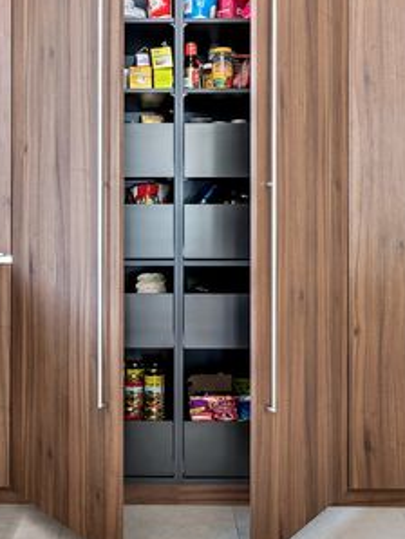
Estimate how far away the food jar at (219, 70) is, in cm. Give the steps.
Opposite edges: (221, 46), (222, 89)
True span ≈ 15.9 cm
Span in pixels = √((222 - 221)² + (89 - 46)²) = 43 px
Focal length ≈ 770 px
Distance = focal length × true span / span in pixels = 770 × 15.9 / 43 = 284.7 cm
